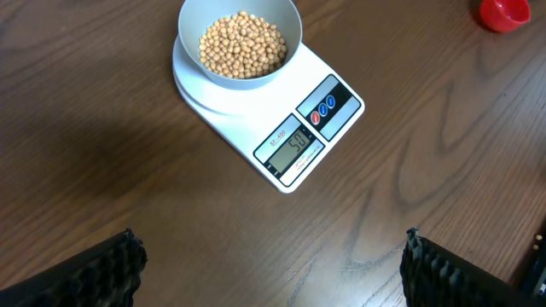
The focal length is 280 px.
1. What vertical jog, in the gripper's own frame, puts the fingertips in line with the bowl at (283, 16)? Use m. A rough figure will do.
For the arm to point straight at the bowl at (283, 16), its up/down shift in the end effector's frame is 0.07 m up.
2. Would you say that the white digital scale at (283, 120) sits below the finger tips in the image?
No.
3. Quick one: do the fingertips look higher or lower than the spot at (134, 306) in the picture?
The fingertips are higher in the picture.
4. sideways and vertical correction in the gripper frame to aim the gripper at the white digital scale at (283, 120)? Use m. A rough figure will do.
It's 0.01 m right and 0.03 m down in the gripper's frame.
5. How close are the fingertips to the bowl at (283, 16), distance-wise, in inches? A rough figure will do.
My estimate: 11 in.
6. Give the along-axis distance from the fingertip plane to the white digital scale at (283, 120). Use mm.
231 mm more.
